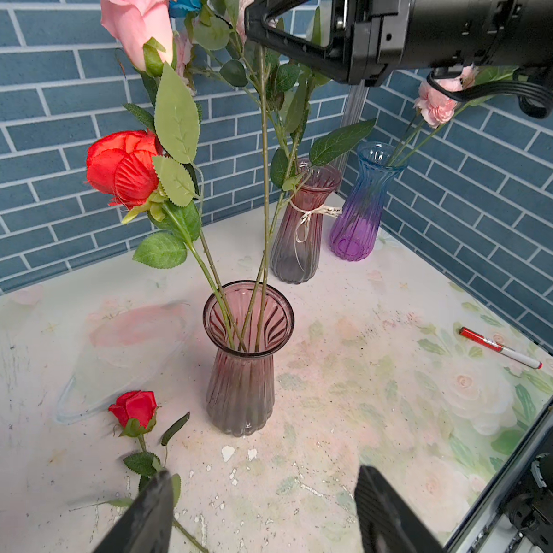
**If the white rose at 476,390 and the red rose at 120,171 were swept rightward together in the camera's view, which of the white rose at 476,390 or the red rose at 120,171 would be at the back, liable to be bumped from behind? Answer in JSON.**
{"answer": "the red rose"}

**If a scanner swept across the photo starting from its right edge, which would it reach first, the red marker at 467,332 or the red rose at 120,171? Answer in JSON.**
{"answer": "the red marker"}

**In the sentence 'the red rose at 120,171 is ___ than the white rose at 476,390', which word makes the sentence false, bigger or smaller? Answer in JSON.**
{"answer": "bigger"}

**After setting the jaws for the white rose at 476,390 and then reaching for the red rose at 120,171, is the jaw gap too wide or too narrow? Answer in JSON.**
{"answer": "too wide"}

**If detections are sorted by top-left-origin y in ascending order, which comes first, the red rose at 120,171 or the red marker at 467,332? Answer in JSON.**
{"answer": "the red rose"}

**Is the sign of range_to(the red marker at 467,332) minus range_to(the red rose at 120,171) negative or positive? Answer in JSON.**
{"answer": "positive"}

